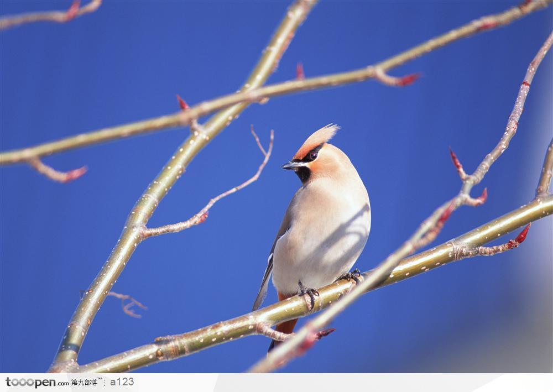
**Guess how far the thin twig seen at <214, 200> is from the lens. [metres] Tell me briefly.**
Estimated at 0.763 m.

